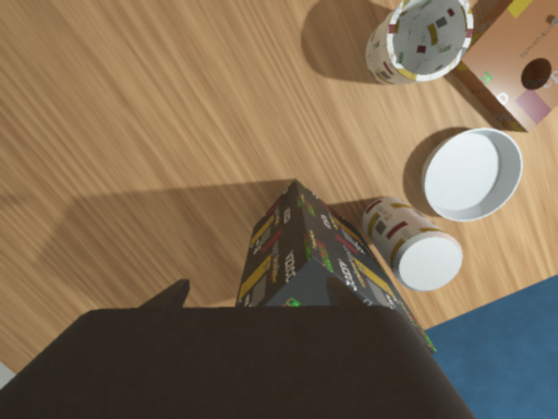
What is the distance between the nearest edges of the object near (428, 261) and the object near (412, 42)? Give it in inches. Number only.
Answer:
5.2
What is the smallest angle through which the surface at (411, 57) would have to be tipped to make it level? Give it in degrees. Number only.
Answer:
0
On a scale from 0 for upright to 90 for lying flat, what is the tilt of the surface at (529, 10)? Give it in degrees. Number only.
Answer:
90
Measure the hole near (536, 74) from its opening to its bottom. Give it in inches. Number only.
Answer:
0.9
